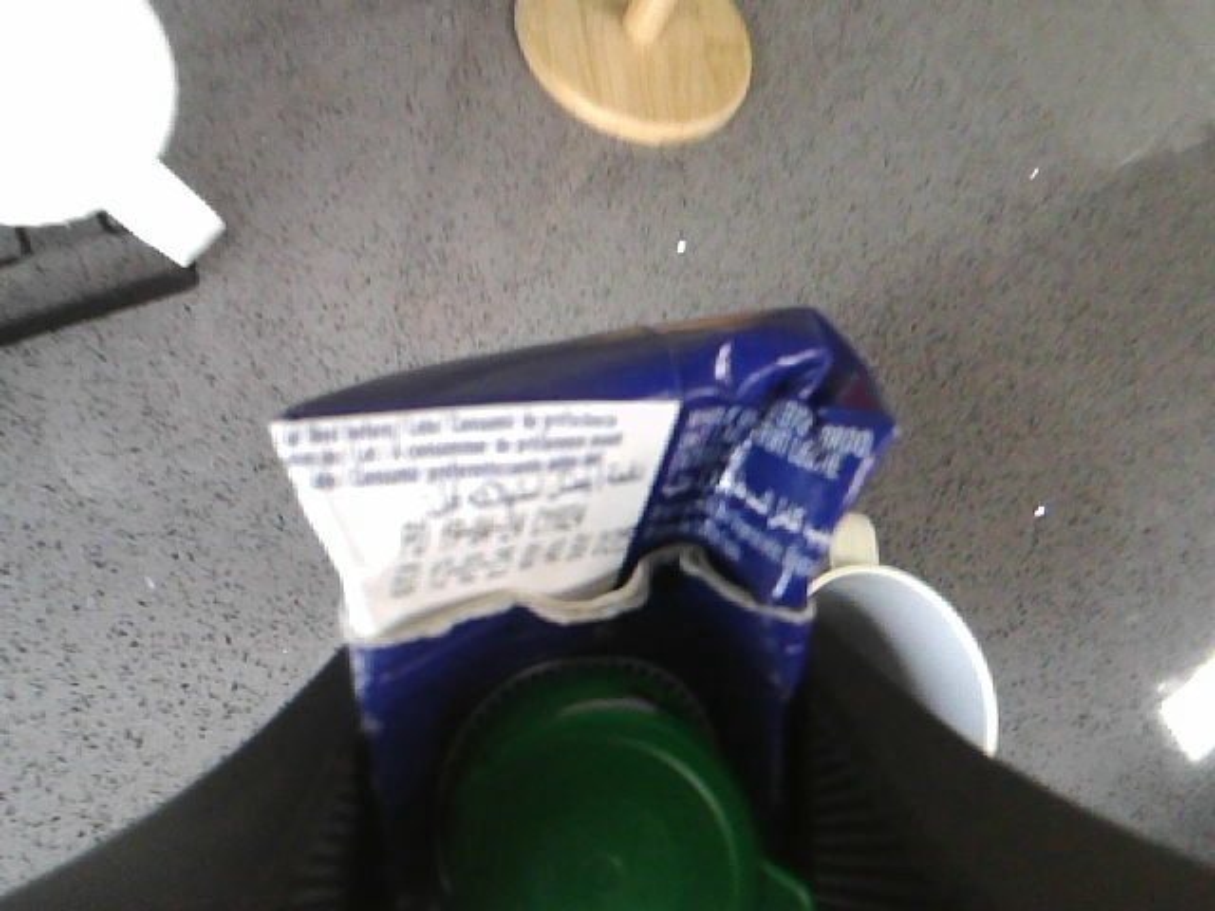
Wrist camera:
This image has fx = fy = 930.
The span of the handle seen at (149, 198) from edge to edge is 21 mm.
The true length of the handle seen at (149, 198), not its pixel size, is 33 mm.
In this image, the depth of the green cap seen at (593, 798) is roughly 84 mm.
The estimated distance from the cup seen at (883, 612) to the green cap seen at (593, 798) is 279 mm.
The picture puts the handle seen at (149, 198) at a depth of 277 mm.
